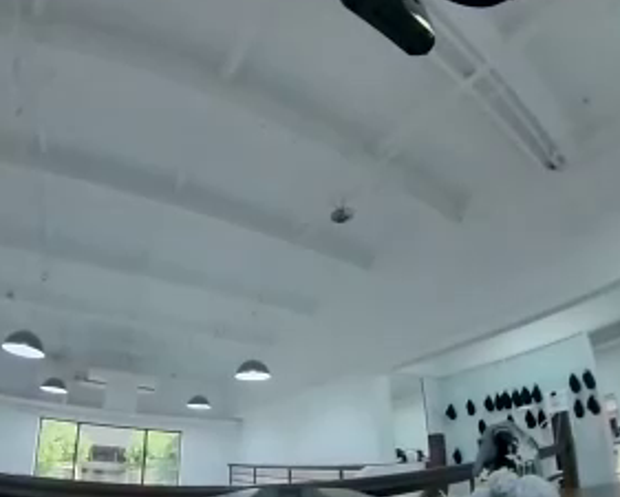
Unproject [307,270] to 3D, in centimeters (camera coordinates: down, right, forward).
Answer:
(28.2, -2.6, 432.1)

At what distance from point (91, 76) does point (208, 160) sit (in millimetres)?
1218

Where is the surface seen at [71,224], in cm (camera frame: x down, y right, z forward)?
(-38.9, -275.3, 338.0)

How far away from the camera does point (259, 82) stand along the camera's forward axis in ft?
8.315

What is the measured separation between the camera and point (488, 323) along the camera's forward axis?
388.4 cm

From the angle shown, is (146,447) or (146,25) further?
(146,447)

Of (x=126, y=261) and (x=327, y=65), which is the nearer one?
(x=327, y=65)

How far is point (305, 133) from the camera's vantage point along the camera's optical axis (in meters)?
2.878

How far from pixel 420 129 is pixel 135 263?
11.695ft

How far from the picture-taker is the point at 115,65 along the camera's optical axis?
2.254m

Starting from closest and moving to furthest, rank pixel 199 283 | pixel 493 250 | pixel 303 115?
1. pixel 303 115
2. pixel 493 250
3. pixel 199 283

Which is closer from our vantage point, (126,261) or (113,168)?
(113,168)

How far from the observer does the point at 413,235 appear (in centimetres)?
387.4

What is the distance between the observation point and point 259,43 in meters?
2.298

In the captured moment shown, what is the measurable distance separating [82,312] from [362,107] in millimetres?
4695

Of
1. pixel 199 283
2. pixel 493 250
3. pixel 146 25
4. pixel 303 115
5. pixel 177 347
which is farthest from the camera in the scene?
pixel 177 347

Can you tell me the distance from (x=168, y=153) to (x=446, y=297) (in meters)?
3.442

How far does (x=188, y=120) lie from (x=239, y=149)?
0.501 meters

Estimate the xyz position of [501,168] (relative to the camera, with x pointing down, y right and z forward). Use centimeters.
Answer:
(-84.4, 190.6, 317.0)

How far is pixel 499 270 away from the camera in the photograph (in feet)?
11.924

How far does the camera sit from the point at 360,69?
249.6 centimetres

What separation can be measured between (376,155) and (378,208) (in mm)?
649

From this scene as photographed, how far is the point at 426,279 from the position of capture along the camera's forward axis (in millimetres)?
3906
